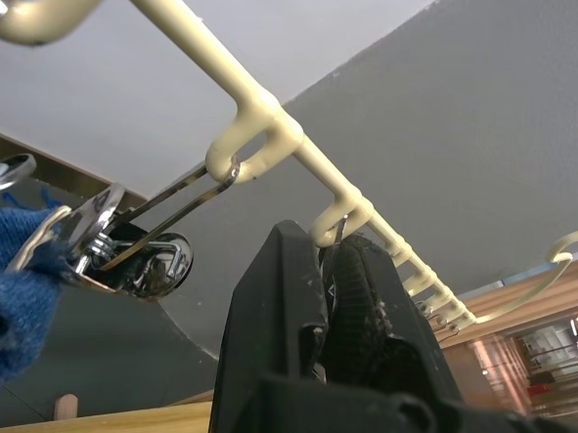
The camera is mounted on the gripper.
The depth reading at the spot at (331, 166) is 97 millimetres.
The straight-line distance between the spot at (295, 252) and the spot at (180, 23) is 49 millimetres.
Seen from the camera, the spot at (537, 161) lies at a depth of 574 millimetres.
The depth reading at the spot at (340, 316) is 73 millimetres.
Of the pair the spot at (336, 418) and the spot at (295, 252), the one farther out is the spot at (295, 252).
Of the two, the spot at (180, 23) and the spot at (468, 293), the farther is the spot at (468, 293).
